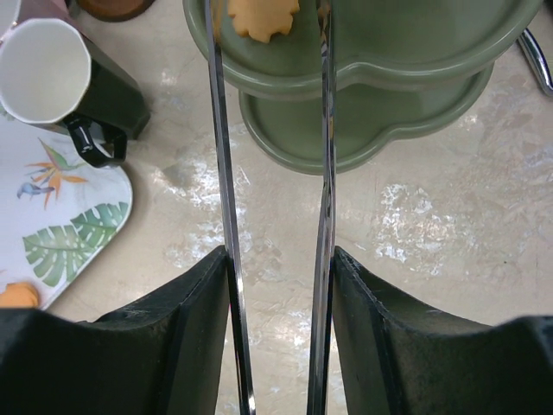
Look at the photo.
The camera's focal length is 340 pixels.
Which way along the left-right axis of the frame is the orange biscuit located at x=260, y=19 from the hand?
Left.
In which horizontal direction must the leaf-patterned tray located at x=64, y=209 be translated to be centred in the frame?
Right.
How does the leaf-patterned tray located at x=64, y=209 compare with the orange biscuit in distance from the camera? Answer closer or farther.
Farther.
